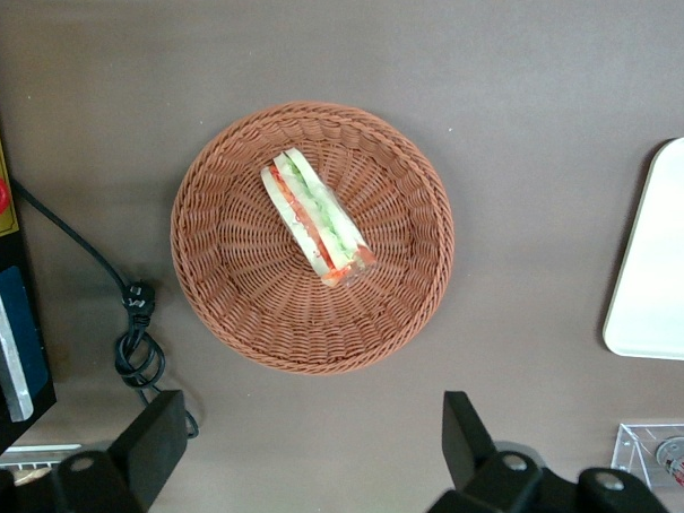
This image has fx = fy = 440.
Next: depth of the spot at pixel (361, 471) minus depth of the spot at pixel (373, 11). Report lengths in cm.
17.7 cm more distance.
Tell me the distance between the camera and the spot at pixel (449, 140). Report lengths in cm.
Roughly 47.3 cm.
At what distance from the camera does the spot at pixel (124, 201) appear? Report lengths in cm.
Looks like 50.1 cm.
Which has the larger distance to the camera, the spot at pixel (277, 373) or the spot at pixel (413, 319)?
I think the spot at pixel (277, 373).
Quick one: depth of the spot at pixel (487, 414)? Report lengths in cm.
It's roughly 58.0 cm from the lens.
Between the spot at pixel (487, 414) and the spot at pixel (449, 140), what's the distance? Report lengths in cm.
They're about 36.2 cm apart.
